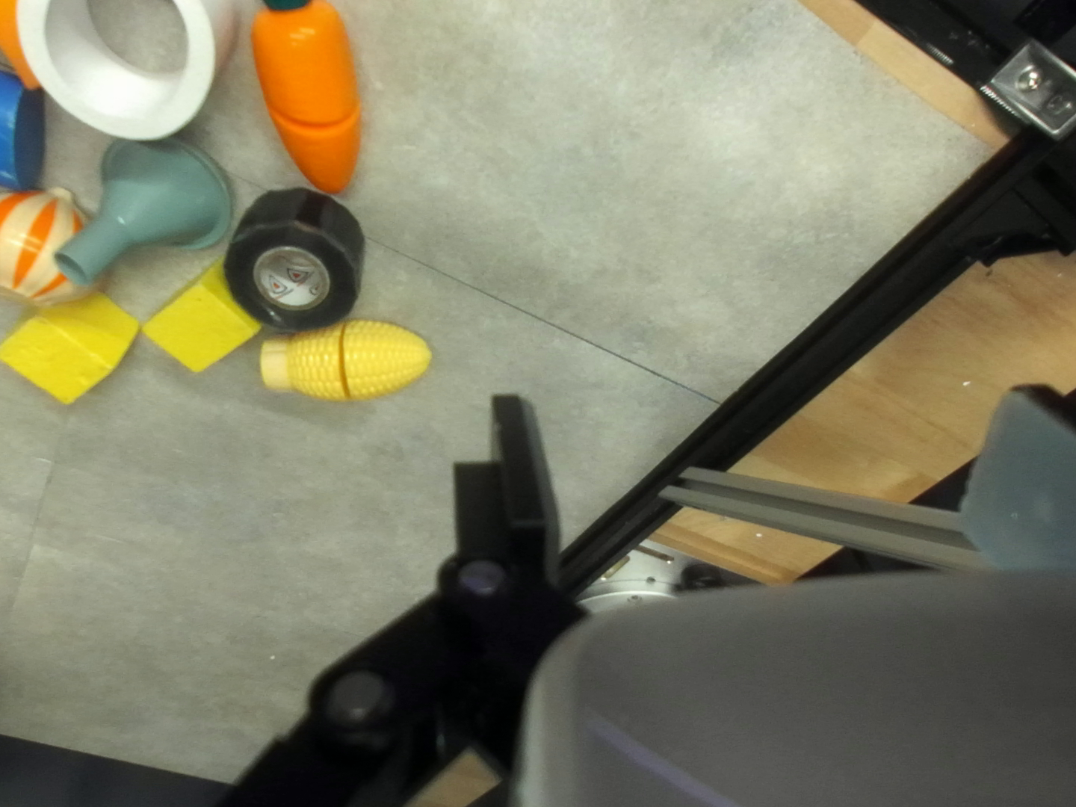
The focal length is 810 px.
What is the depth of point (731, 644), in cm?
7.6
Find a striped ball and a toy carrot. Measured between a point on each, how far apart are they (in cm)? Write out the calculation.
Striped ball: pixel (20, 244), depth ≈ 30.9 cm
Toy carrot: pixel (312, 90), depth ≈ 27.9 cm
Offset across the image ≈ 12.7 cm
Depth offset = 30.9 - 27.9 = 3.0 cm
Distance = sqrt(offset across the image^2 + depth offset^2) = sqrt(12.7^2 + 3.0^2) = 13.0 cm
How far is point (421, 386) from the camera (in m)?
0.414
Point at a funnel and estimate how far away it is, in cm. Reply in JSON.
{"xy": [155, 202], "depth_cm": 32.0}
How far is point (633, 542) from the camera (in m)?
0.477
